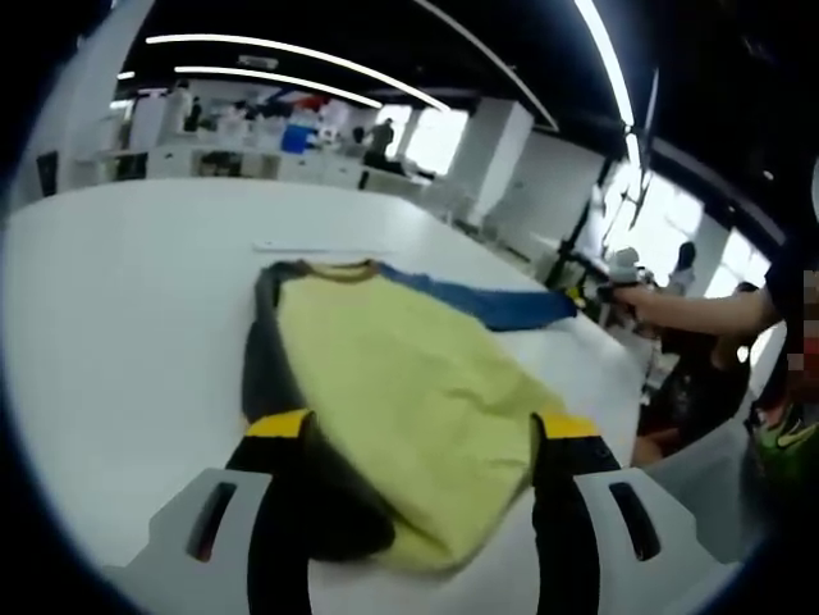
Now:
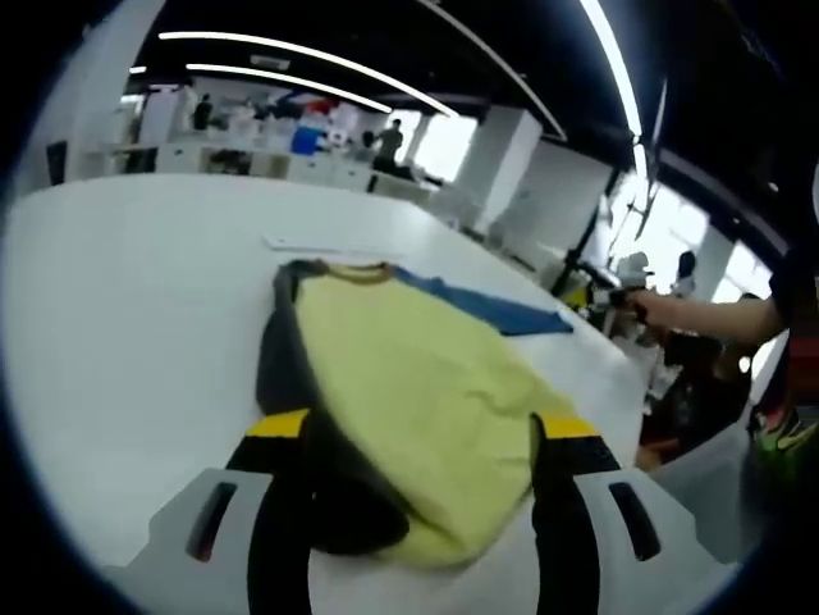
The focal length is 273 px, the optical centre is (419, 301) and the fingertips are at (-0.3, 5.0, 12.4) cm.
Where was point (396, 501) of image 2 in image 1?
[381, 506]
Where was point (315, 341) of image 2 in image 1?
[297, 344]
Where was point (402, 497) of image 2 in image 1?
[387, 503]
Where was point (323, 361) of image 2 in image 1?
[305, 365]
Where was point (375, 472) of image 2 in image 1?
[359, 477]
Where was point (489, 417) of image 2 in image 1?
[478, 416]
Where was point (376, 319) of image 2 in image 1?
[361, 319]
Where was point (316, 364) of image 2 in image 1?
[298, 368]
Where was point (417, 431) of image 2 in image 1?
[403, 433]
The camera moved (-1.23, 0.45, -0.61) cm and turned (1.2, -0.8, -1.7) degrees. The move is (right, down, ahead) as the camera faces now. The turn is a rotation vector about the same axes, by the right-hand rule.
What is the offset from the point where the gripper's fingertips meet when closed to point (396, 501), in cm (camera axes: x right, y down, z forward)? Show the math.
In image 1: (381, 506)
Lens distortion: too large to triangulate
Estimated depth: about 13.5 cm
Right of the camera: about -1.4 cm
Down from the camera: about 12.4 cm
Offset = (right, down, depth) - fingertips = (-1.4, 12.4, 13.5) - (-0.3, 5.0, 12.4) = (-1.1, 7.4, 1.1) cm
If I closed now, would that point be between the fingertips? no
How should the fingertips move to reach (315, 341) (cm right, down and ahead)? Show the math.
In image 1: (297, 344)
Lens distortion: too large to triangulate
Estimated depth: about 23.8 cm
Right of the camera: about -9.7 cm
Down from the camera: about 3.7 cm
Offset = (right, down, depth) - fingertips = (-9.7, 3.7, 23.8) - (-0.3, 5.0, 12.4) = (-9.4, -1.3, 11.4) cm
If I closed now, would that point be between the fingertips? no
